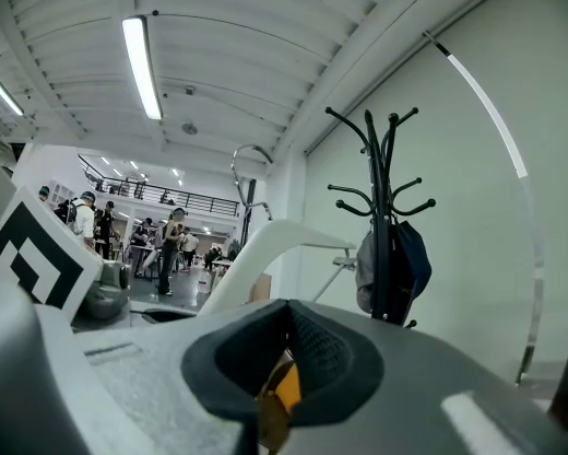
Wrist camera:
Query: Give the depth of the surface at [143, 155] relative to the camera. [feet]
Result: Maybe 7.4ft.
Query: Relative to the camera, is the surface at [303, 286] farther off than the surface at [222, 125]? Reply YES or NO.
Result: NO
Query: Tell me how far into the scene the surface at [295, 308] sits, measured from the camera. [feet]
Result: Looks like 0.3ft.
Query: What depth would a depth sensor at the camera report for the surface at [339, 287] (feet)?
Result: Roughly 3.8ft.
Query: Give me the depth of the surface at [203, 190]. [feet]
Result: I'd estimate 11.9ft.
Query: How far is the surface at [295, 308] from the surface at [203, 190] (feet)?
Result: They're about 13.5ft apart.
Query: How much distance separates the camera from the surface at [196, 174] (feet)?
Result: Close to 11.4ft.
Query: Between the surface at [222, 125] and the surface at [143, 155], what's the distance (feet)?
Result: It's about 5.4ft.
